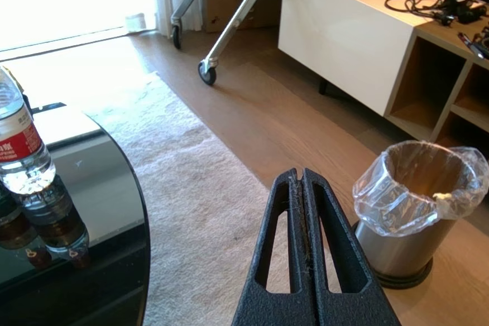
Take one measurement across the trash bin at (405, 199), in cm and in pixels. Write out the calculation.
True size ≈ 21.3 cm
Edge pixels: (366, 171), (448, 231)
Size in pixels = √((448 − 366)² + (231 − 171)²) = 102 px
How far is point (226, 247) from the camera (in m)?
0.97
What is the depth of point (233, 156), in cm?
121.9
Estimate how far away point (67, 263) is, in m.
0.40
